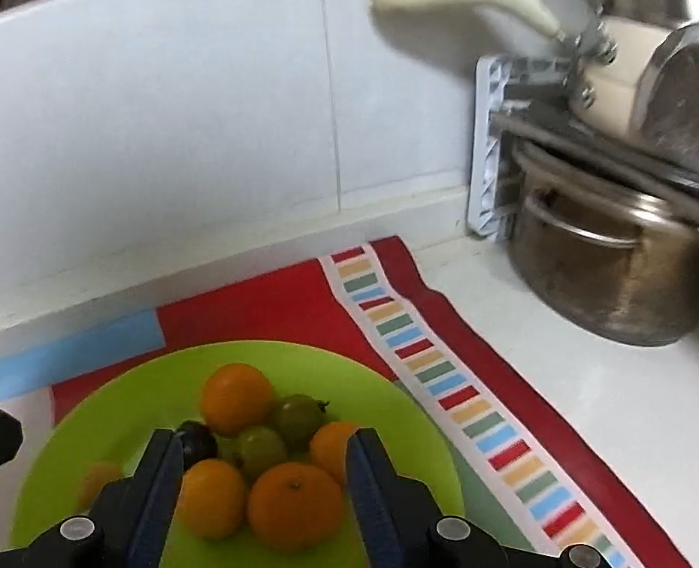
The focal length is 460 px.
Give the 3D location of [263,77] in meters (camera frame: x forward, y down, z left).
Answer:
(0.287, -0.141, 0.053)

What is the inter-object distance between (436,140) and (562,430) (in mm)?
252

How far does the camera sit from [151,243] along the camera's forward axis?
12.03 inches

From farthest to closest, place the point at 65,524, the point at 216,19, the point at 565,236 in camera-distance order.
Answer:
the point at 565,236 → the point at 216,19 → the point at 65,524

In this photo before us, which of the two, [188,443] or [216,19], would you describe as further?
[216,19]

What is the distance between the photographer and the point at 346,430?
0.209 metres

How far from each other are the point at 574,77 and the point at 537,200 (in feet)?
0.325

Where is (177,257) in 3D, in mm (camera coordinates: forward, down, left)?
(313, -20, 121)

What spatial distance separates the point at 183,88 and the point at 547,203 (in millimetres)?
256

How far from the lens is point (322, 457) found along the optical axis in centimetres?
20.2

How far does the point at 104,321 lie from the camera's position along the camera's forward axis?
0.294 m

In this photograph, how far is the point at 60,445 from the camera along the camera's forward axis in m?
0.207

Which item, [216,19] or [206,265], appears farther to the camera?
[206,265]

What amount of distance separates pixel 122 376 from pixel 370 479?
0.211 meters

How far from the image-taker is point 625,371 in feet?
0.922

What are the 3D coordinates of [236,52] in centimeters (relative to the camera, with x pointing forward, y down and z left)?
(26.9, -15.3, 6.7)

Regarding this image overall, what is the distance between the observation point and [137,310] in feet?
0.997

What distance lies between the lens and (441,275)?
0.373m

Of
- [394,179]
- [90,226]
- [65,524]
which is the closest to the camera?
[65,524]

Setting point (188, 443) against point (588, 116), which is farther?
point (588, 116)

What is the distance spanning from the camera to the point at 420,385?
0.275 m

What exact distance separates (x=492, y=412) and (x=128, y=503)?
0.224 metres

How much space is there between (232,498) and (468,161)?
0.349m
